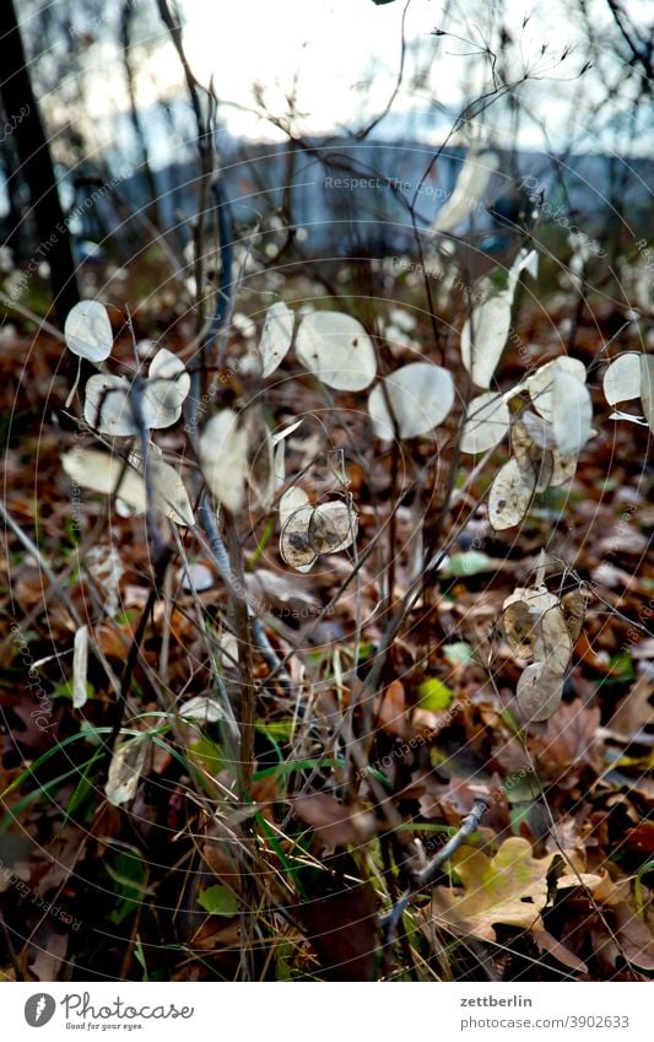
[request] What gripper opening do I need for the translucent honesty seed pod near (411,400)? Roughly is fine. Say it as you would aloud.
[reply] Three centimetres.
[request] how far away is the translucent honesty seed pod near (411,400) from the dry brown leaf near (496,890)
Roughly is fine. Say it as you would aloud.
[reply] Twenty-five centimetres.
